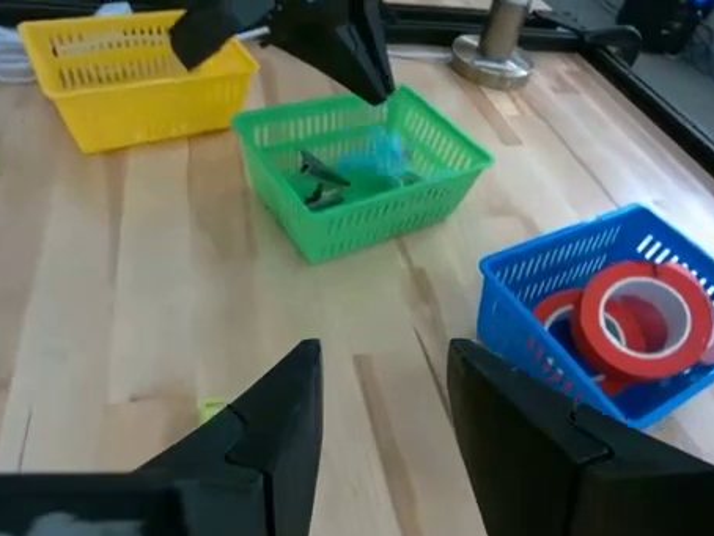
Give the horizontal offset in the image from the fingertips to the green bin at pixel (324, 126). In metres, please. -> Left 0.030 m
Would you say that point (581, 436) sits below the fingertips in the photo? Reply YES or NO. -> YES
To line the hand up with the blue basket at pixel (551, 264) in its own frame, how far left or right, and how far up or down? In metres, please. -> Right 0.117 m, then down 0.049 m
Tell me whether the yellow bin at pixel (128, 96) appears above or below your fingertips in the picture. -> Above
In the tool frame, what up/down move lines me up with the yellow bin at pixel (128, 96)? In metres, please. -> Up 0.052 m
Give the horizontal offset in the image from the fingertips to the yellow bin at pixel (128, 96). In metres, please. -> Left 0.168 m
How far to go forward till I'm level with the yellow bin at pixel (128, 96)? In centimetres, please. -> Around 29.0 cm
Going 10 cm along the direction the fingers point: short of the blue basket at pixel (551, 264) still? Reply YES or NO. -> YES
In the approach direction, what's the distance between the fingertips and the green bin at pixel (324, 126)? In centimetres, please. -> Around 31.3 cm
